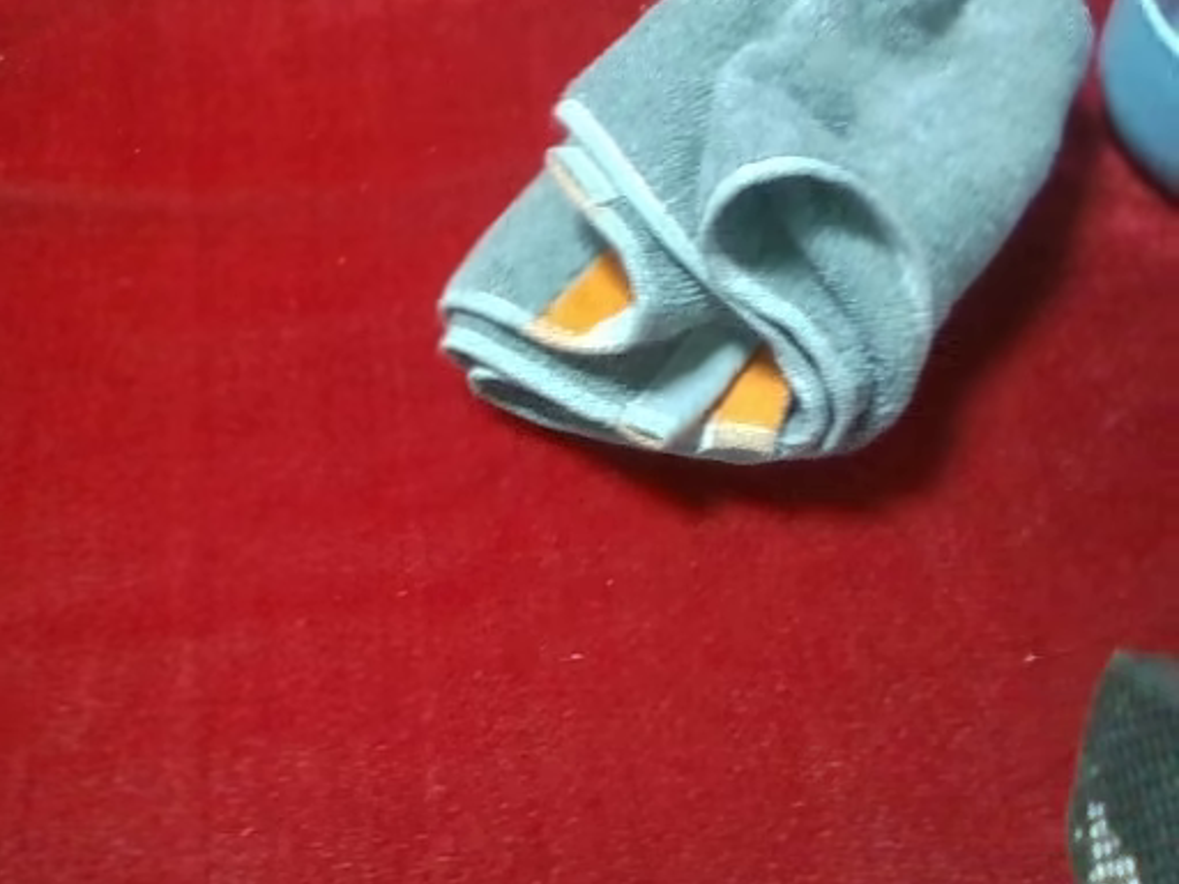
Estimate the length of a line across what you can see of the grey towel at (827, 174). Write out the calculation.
Real size ≈ 11.4 cm
Endpoints: (616, 45), (981, 269)
Size in pixels = √((981 − 616)² + (269 − 45)²) = 428 px
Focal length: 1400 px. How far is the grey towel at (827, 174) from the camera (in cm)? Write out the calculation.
Distance from the camera = focal length × real size ÷ size in pixels = 1400 × 11.4 ÷ 428 = 37.3 cm
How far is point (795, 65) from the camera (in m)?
0.366
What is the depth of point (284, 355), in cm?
41.8
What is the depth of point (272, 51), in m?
0.476
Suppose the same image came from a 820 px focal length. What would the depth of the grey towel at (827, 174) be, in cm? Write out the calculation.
Distance from the camera = focal length × real size ÷ size in pixels = 820 × 11.4 ÷ 428 = 21.8 cm
